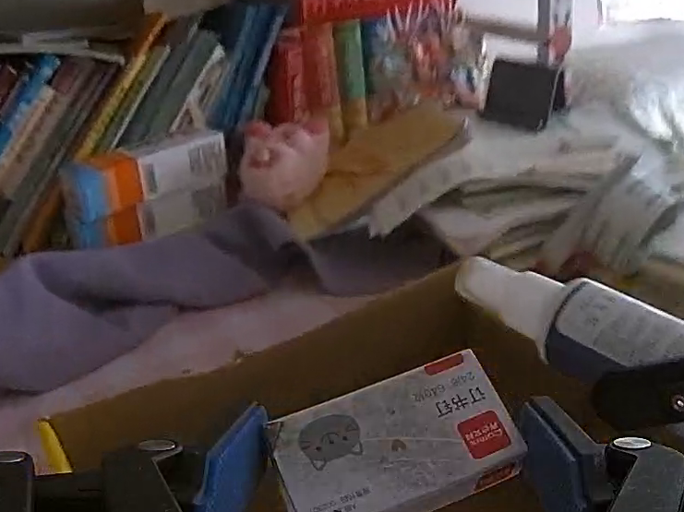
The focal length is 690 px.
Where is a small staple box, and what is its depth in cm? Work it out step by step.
Position in the image: (395, 455)
Edge pixels: (281, 493), (507, 410)
Size in the image = √((507 - 281)² + (493 - 410)²) = 241 px
Actual size ≈ 5.2 cm
Distance from the camera = focal length · actual size / size in the image = 690 · 5.2 / 241 = 14.9 cm
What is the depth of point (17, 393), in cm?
45.3
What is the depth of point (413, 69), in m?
0.690
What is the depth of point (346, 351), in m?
0.347
